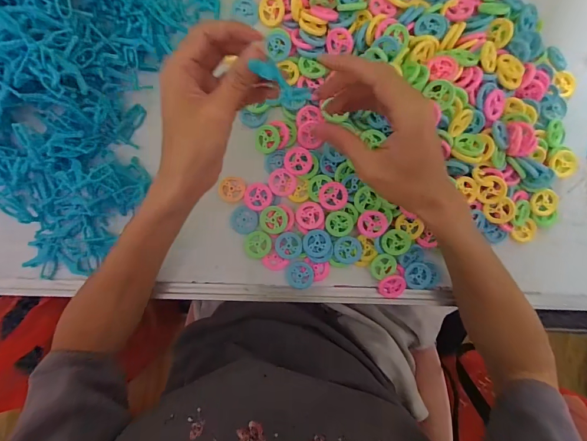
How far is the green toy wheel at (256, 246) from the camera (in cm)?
36.5
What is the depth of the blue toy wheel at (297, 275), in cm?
36.5
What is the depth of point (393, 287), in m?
0.366
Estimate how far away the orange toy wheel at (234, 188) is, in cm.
36.5
